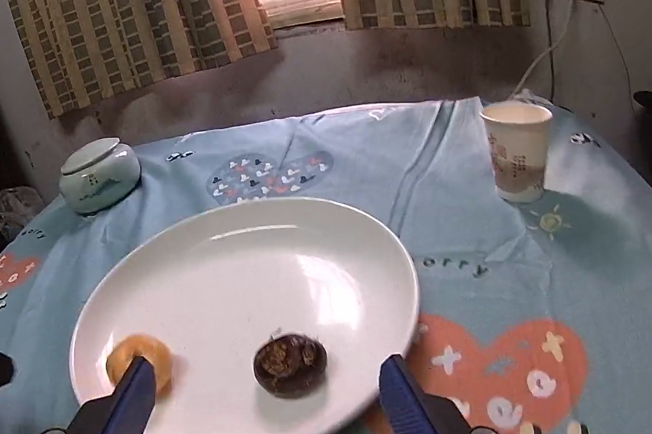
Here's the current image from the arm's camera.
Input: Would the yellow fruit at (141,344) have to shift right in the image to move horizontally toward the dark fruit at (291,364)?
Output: Yes.
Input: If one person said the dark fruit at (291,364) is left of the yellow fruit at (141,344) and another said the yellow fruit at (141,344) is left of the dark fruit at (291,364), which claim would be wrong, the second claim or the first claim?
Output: The first claim.
